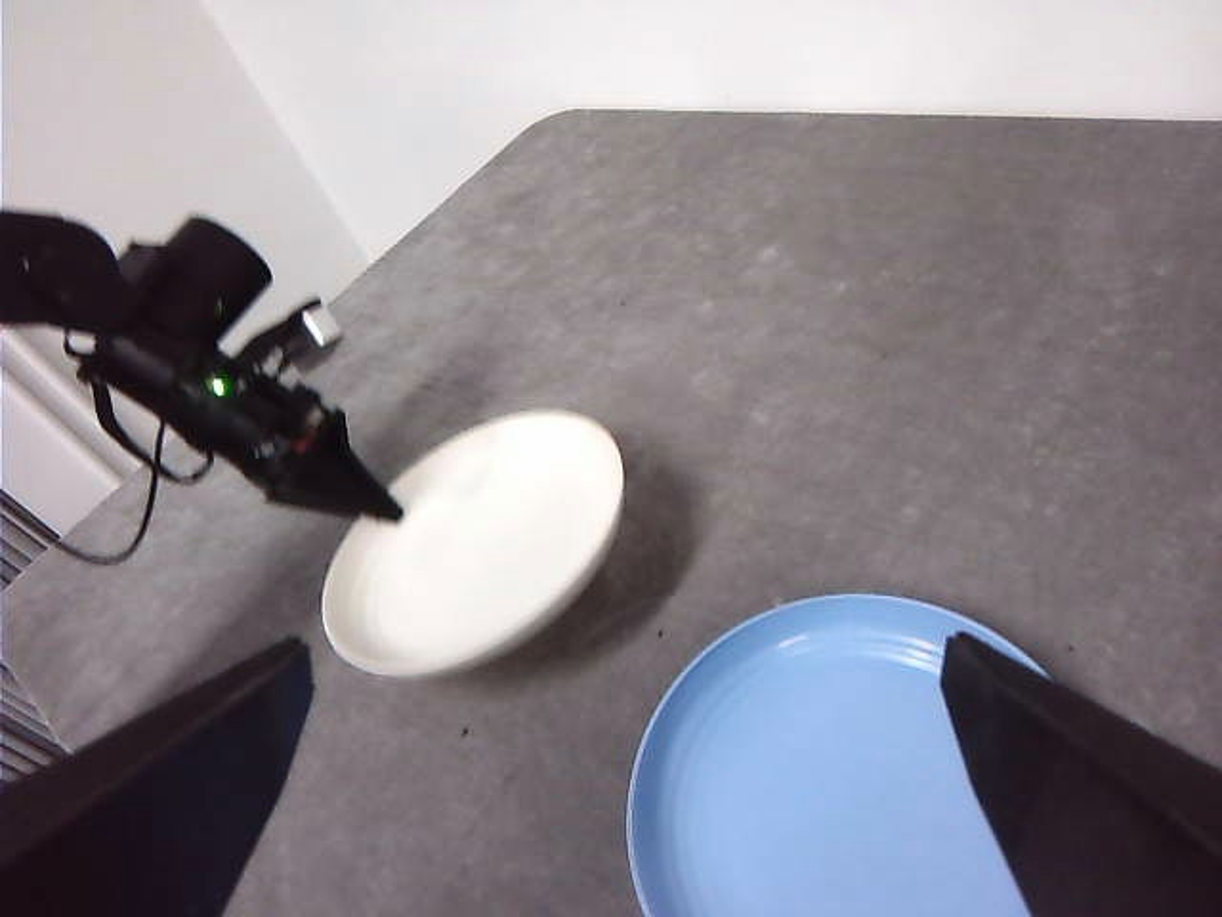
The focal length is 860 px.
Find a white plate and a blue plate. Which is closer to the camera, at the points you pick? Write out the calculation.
White plate: at (503, 533), depth ≈ 53.5 cm
Blue plate: at (799, 778), depth ≈ 39.7 cm
Compare the depths: 39.7 < 53.5
Answer: blue plate
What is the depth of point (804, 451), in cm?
53.5
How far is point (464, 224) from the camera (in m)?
0.896
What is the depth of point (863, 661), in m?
0.422
